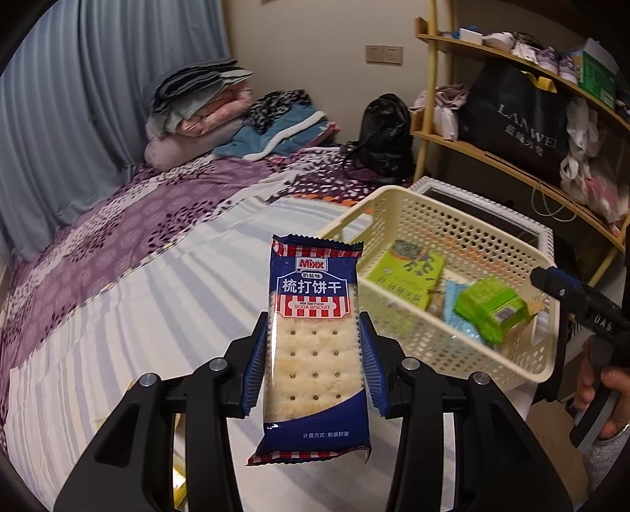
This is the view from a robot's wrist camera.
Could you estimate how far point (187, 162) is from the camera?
roughly 109.1 cm
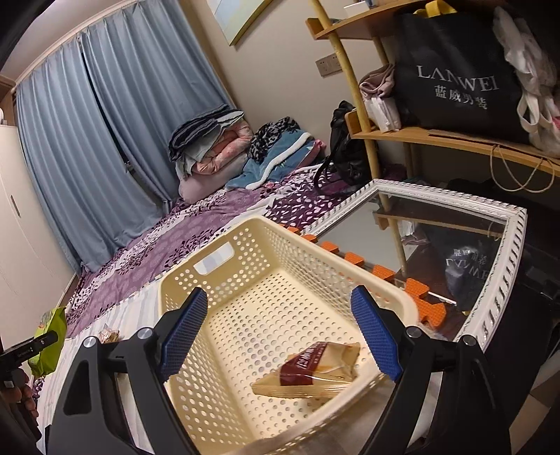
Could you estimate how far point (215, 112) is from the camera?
roughly 118.3 cm
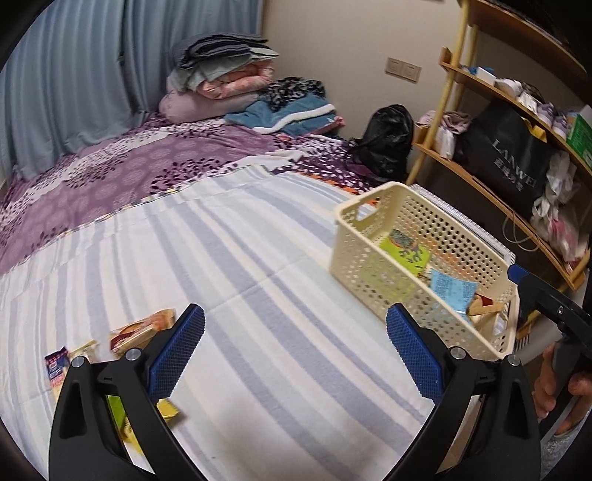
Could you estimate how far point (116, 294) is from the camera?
roughly 25.9 cm
